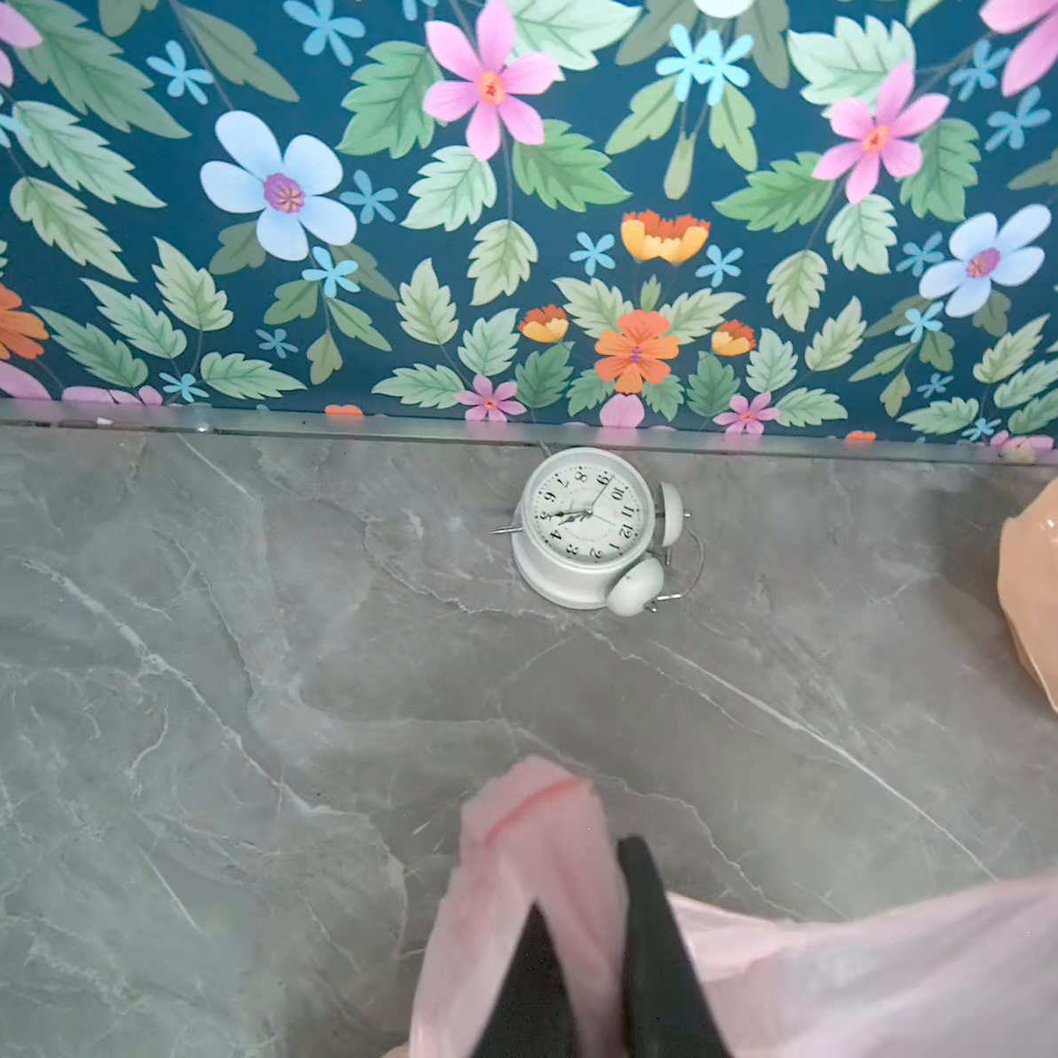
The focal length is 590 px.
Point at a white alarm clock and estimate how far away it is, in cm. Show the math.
Location: (586, 531)
Endpoints: (569, 606), (620, 457)
Size in pixels = sqrt((620 - 569)^2 + (606 - 457)^2) = 157 px
Actual size ≈ 11.7 cm
Depth = focal length * actual size / size in pixels = 590 * 11.7 / 157 = 44.0 cm
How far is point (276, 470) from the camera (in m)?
0.484
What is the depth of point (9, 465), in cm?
45.4
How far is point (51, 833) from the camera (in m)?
0.355
